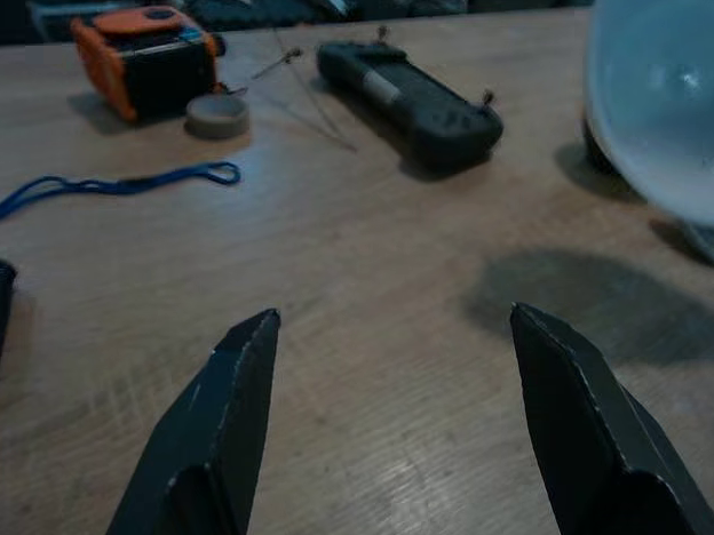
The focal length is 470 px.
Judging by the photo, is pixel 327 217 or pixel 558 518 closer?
pixel 558 518

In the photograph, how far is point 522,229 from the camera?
13.06 inches

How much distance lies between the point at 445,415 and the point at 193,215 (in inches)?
7.93

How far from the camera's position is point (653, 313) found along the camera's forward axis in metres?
0.28

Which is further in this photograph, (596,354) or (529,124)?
(529,124)

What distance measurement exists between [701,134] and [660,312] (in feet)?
0.35

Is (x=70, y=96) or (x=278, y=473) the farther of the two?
(x=70, y=96)

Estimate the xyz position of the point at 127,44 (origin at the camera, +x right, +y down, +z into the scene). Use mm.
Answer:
(-175, -171, 358)

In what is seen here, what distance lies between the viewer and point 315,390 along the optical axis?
224mm

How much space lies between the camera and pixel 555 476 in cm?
8.2

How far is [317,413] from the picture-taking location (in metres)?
0.21

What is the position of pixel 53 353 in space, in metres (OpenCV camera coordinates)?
(-0.145, 0.041, 0.226)

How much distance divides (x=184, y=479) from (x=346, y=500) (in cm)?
14.3

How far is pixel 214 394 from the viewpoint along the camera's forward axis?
76mm

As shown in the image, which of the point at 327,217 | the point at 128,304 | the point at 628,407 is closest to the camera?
the point at 628,407

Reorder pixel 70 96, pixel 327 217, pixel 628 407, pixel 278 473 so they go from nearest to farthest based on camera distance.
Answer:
pixel 628 407 → pixel 278 473 → pixel 327 217 → pixel 70 96

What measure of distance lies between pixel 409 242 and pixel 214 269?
0.404ft

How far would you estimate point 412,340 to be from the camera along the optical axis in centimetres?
25.0

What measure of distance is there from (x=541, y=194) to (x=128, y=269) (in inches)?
11.77

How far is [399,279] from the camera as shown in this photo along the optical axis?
0.28 meters

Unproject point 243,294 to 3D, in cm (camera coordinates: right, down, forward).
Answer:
(-6.3, 1.5, 26.3)

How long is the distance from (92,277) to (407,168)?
0.23 m

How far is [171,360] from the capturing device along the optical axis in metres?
0.23
